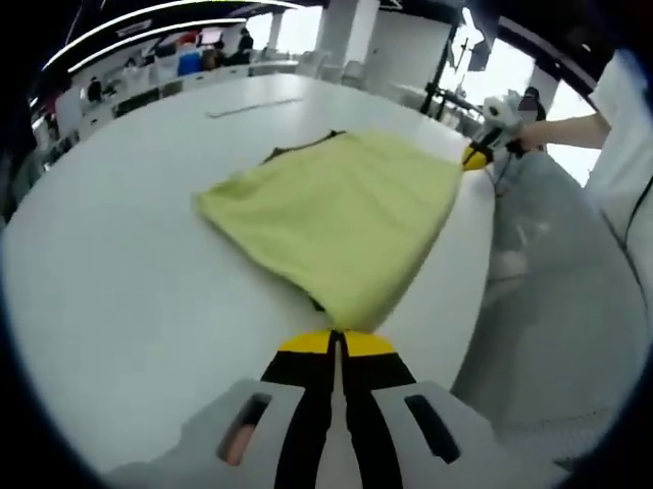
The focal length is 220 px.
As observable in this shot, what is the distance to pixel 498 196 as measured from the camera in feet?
1.176

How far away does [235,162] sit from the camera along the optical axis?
0.257 metres

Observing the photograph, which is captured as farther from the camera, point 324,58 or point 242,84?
point 324,58

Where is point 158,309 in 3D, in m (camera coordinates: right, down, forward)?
(-0.136, 0.053, 0.119)

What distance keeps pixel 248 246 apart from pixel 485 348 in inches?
8.90

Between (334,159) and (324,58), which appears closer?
(334,159)

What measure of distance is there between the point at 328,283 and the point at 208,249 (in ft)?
0.354

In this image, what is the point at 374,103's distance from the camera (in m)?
0.662

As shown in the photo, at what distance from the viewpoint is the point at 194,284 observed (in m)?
0.141

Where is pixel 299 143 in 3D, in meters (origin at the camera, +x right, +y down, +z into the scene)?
(-0.057, -0.155, 0.319)

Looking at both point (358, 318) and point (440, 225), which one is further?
point (440, 225)

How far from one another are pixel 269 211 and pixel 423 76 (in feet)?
16.076

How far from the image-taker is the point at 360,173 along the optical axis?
265mm

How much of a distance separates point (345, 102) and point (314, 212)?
567mm

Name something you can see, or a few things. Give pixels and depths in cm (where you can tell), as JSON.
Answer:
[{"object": "yellow-green garment", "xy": [338, 214], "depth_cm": 20.3}, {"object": "white table", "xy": [122, 265]}, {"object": "template", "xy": [332, 136], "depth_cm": 33.9}]

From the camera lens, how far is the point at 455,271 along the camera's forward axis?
0.197 m

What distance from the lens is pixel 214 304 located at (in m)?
0.135

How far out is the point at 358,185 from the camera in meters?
0.244
